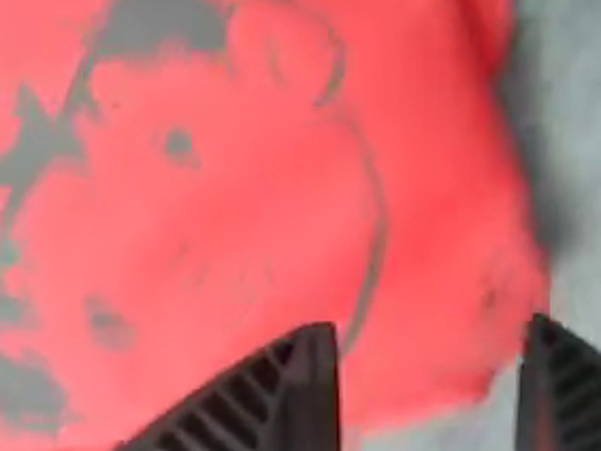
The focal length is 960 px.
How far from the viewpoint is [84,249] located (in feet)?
0.698

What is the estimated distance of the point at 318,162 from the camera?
19.7 cm

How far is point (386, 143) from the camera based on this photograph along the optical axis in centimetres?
19.5

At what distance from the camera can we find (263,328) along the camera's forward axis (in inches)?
8.16

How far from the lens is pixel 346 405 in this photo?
21.2cm

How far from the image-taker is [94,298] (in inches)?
8.37

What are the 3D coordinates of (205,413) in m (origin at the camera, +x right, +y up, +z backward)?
(-0.011, -0.021, -0.112)

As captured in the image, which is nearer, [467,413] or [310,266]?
[310,266]

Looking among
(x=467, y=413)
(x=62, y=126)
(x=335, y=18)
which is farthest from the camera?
(x=467, y=413)

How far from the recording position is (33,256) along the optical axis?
21.8cm

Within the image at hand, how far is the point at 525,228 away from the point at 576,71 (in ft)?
0.156

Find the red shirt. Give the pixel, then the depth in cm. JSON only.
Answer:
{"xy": [122, 101], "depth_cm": 20.6}

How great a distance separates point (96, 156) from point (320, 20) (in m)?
0.057

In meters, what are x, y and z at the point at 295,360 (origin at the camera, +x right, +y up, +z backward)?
(-0.001, -0.017, -0.124)

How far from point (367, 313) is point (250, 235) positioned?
3.0 cm

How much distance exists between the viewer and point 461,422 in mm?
252

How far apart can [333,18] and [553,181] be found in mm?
76

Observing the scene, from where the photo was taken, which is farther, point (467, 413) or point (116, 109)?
point (467, 413)
